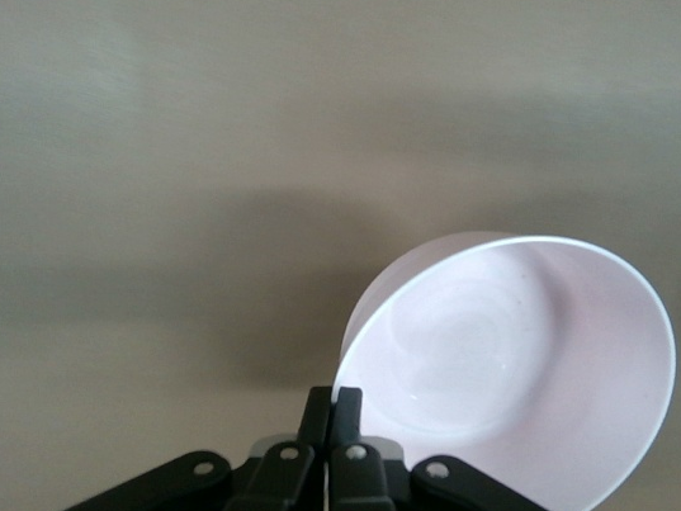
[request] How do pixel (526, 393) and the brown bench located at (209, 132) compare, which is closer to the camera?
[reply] That's pixel (526, 393).
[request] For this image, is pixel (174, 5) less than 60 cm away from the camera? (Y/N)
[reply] Y.
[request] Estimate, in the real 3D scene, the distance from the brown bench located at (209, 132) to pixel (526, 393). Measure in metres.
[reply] About 0.196 m.
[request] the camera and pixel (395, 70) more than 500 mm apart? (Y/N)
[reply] N.
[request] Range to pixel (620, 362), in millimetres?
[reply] It's about 177 mm away.
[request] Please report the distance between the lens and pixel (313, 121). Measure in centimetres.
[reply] Its depth is about 25.5 cm.
